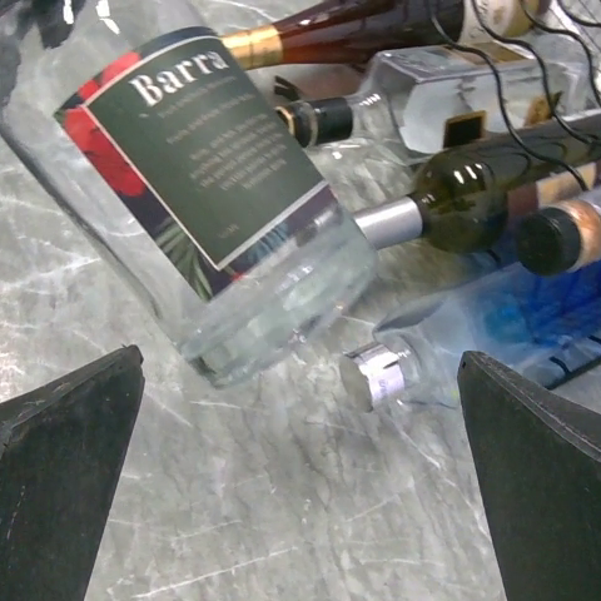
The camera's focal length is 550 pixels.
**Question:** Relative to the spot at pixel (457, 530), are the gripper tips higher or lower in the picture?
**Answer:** Higher.

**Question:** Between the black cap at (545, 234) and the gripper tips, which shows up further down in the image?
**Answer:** The gripper tips.

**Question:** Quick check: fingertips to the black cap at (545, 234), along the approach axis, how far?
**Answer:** 81 mm.

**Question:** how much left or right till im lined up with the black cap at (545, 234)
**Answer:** Right by 98 mm.

